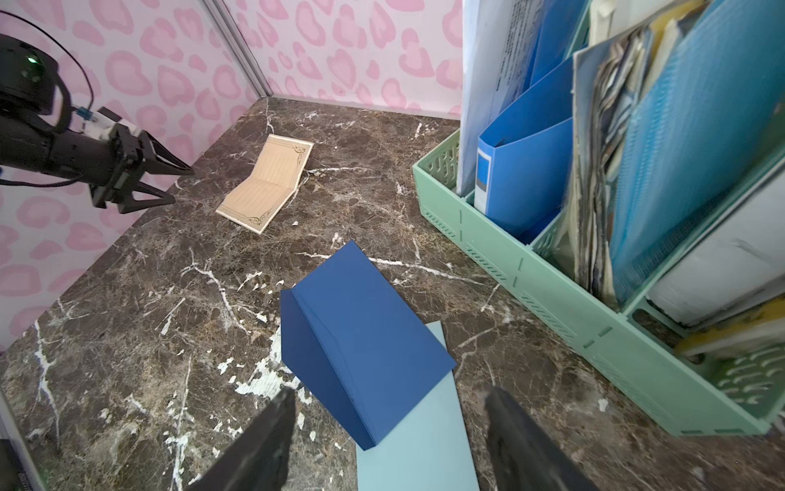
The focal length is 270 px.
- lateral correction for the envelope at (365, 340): Left.
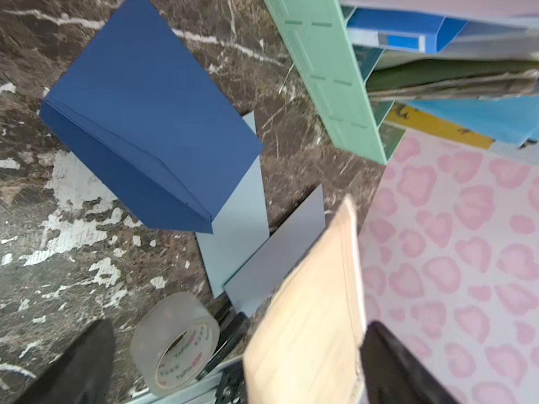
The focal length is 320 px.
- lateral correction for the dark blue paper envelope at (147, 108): Left.
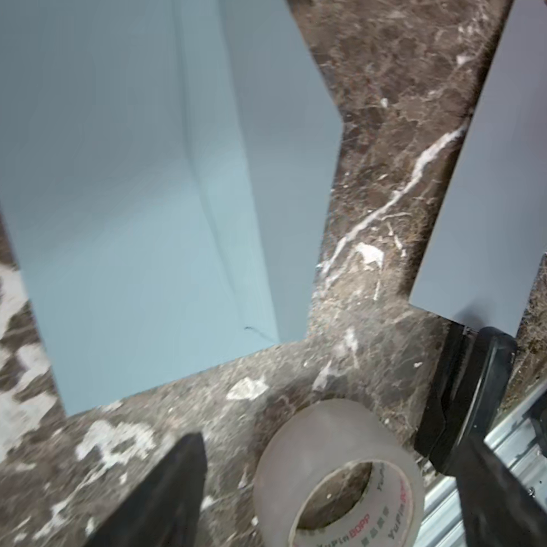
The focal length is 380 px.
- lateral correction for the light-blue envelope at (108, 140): Left.
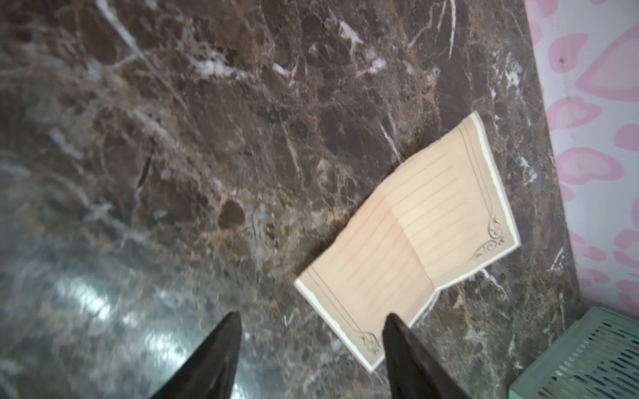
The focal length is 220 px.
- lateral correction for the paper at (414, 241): Right.
